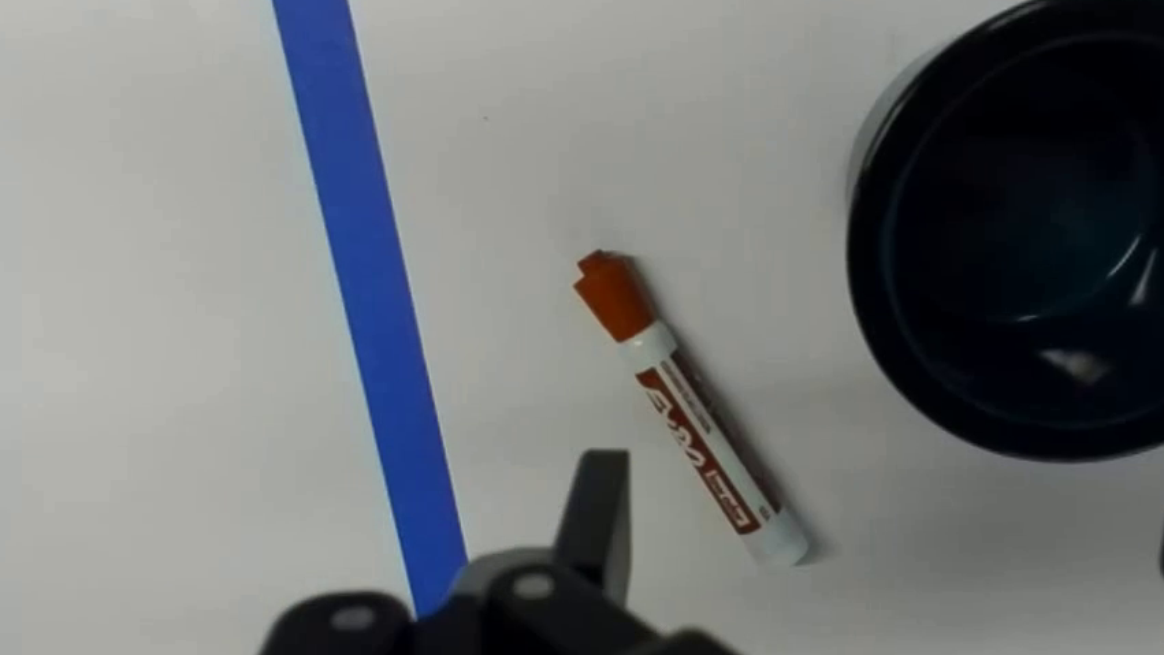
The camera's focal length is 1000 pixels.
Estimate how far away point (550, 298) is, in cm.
32.4
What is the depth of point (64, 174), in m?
0.326
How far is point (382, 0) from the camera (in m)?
0.300
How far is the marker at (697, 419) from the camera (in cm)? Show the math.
True size ≈ 12.4 cm
Opposite edges: (589, 254), (792, 564)
Size in pixels = sqrt((792 - 589)^2 + (564 - 254)^2) = 371 px
Distance = focal length * true size / size in pixels = 1000 * 12.4 / 371 = 33.4 cm
